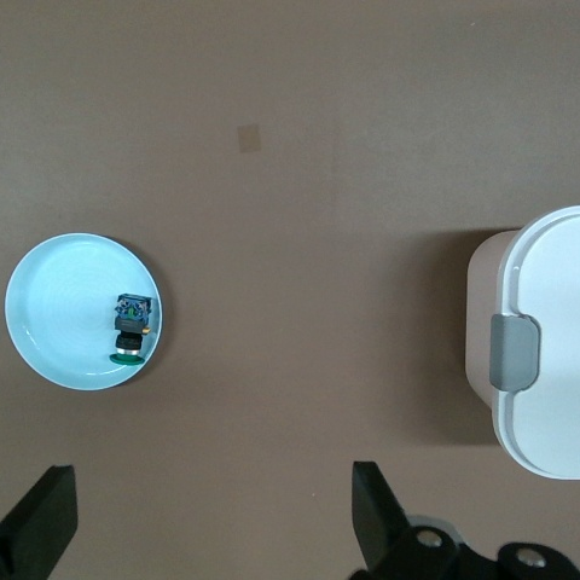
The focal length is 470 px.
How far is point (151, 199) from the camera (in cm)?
53.3
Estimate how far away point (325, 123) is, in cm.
51.2
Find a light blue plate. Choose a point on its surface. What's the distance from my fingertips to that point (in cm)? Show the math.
Where the fingertips would meet: pixel (217, 472), depth ≈ 16.4 cm
Light blue plate: pixel (64, 289), depth ≈ 55.1 cm
Forward = object depth - fingertip depth = 55.1 - 16.4 = 38.7 cm
Right of the fingertips ≈ -20.5 cm
Down from the fingertips ≈ -6.9 cm
Straight-line distance = √(forward² + right² + down²) = √(38.7² + (-20.5)² + (-6.9)²) = 44.3 cm
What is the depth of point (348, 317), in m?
0.540
